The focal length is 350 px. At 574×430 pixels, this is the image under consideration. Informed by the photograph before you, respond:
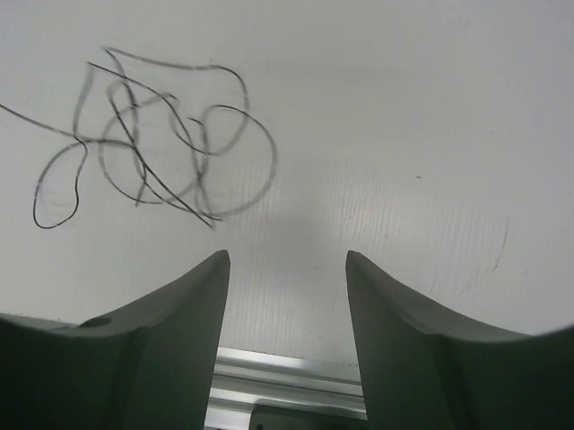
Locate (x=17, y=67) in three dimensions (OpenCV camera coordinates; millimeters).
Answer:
(-250, -141, 320)

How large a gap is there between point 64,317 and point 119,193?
0.13 metres

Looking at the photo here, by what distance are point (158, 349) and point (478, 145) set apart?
0.33 m

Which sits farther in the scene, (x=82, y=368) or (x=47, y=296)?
(x=47, y=296)

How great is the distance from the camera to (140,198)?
1.058ft

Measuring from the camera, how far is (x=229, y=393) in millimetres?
329

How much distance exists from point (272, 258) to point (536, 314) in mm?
251

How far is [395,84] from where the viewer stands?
0.31 metres

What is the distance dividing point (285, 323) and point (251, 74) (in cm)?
23.0

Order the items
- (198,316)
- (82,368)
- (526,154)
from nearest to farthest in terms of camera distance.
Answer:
(82,368)
(198,316)
(526,154)

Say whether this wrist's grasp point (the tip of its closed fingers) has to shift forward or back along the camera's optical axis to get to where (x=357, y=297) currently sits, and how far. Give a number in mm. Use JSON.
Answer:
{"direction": "back", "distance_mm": 23}

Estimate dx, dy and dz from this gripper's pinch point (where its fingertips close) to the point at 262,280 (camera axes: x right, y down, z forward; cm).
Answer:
(-2.2, 3.9, 17.4)

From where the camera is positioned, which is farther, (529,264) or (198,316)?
(529,264)

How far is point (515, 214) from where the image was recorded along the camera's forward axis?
1.036 ft

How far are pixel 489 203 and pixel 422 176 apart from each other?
0.215 ft

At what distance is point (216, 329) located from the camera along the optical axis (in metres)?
0.12

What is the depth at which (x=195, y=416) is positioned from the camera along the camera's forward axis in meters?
0.10

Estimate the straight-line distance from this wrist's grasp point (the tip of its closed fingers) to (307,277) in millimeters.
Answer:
178

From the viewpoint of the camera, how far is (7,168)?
0.32m

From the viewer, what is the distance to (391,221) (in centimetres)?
31.8

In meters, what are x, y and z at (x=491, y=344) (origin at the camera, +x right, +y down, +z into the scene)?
(0.025, 0.015, 0.042)

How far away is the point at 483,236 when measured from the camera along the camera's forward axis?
317 millimetres

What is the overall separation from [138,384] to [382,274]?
3.05 inches

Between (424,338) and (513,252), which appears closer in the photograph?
(424,338)

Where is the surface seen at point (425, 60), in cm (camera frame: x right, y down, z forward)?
(12.3, -14.3, 31.2)

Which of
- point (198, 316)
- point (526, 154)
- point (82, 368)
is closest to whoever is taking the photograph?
point (82, 368)

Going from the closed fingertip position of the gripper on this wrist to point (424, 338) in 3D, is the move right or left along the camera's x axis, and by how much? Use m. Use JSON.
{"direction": "right", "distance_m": 0.026}
